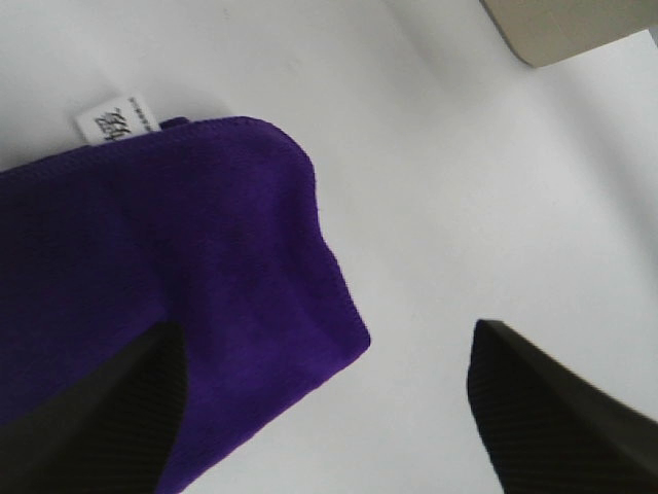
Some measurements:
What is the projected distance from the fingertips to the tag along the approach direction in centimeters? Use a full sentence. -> Ignoring sideways offset, the tag is ahead of the fingertips along the gripper's axis by 11.6 cm.
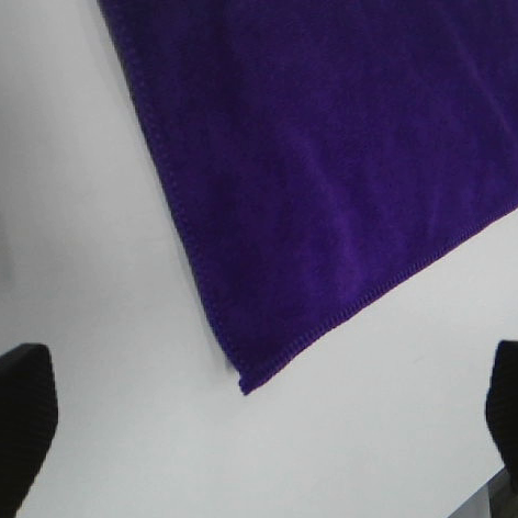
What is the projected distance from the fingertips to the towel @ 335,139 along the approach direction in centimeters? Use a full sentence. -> Ignoring sideways offset, the towel @ 335,139 is ahead of the fingertips along the gripper's axis by 11.0 cm.
